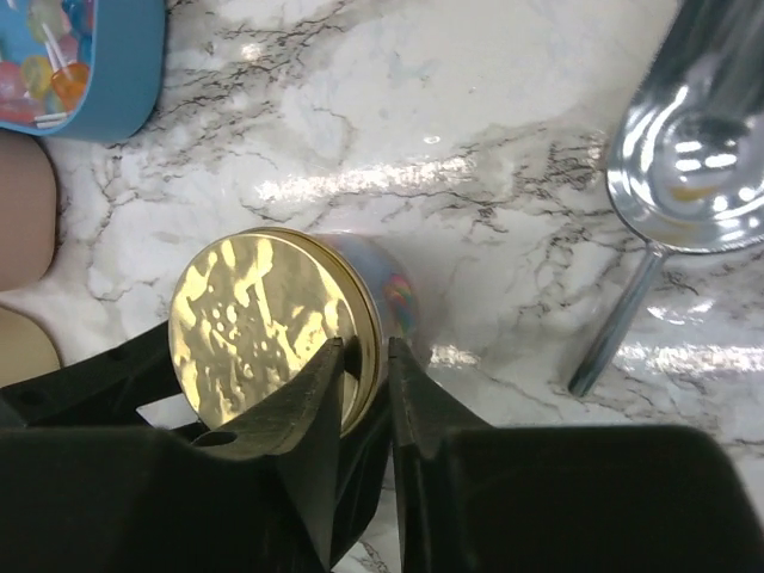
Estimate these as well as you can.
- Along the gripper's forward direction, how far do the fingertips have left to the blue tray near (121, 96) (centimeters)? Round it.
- 13 cm or so.
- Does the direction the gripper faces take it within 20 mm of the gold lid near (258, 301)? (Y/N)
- N
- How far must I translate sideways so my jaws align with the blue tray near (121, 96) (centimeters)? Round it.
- From here, 12 cm to the left.
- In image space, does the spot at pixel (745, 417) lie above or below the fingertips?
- In the camera image, the spot at pixel (745, 417) is below the fingertips.
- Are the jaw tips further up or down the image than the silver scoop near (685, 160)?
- The jaw tips are further down in the image.
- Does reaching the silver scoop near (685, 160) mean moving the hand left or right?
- From what I can see, right.
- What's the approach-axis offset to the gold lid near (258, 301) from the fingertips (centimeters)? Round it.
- 2 cm ahead.
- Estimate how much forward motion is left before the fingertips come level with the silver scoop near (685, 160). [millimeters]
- 50 mm.
